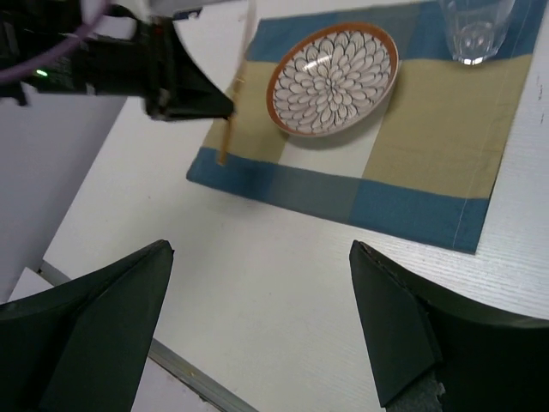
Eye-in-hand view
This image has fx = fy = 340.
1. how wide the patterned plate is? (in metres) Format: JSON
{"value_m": 0.207}
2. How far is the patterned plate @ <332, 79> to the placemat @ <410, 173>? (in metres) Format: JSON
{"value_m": 0.213}
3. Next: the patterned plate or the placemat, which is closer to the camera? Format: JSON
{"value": "placemat"}
